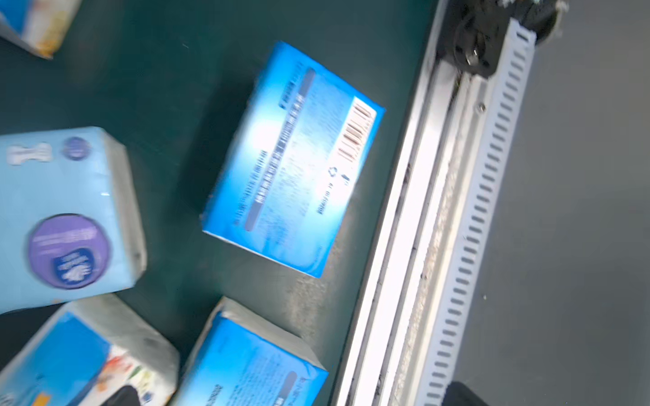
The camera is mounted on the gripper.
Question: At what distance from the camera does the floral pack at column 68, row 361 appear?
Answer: About 0.162 m.

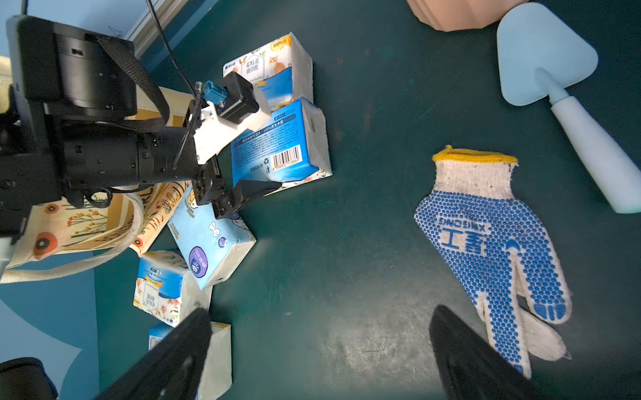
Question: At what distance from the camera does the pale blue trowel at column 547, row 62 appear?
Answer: About 0.237 m.

